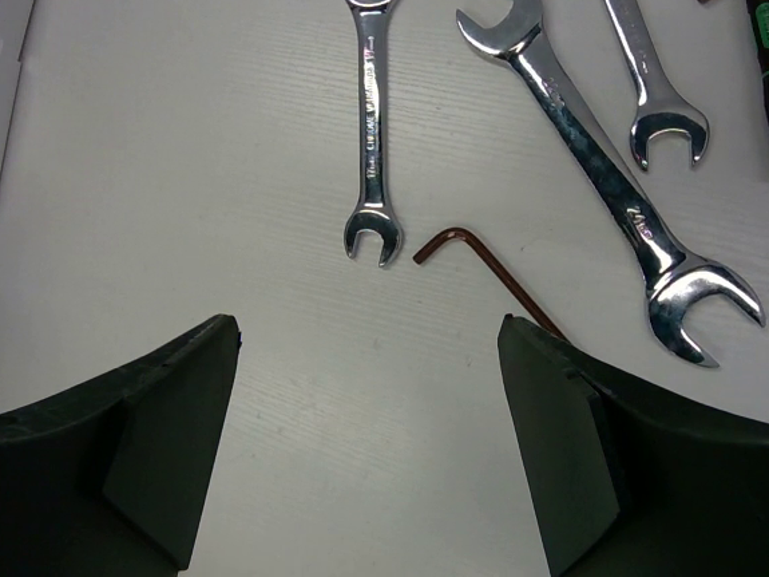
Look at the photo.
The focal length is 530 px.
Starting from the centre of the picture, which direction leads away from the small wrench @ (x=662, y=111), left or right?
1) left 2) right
1) left
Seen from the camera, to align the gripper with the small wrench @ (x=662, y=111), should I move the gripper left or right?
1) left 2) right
2) right
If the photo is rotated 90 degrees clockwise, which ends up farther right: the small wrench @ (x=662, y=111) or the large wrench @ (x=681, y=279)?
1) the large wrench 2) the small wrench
2) the small wrench
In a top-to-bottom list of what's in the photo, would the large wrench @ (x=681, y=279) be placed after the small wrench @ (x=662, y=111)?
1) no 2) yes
2) yes
